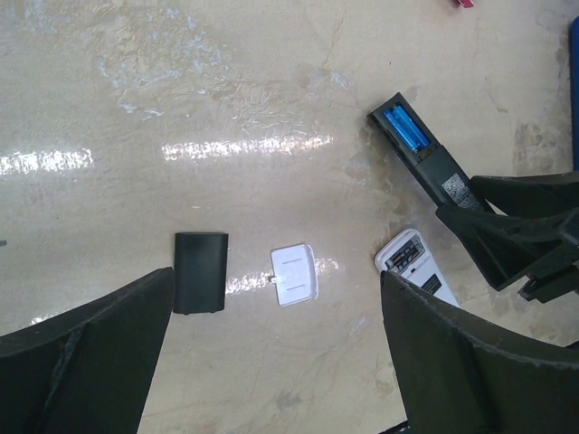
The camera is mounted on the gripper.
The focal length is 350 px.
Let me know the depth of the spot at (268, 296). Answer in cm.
29.6 cm
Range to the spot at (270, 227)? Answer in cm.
29.3 cm
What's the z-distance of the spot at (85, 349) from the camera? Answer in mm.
83 mm
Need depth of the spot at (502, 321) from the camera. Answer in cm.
41.3 cm
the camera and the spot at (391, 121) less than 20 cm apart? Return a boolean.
false
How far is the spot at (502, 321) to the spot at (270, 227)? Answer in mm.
313 mm
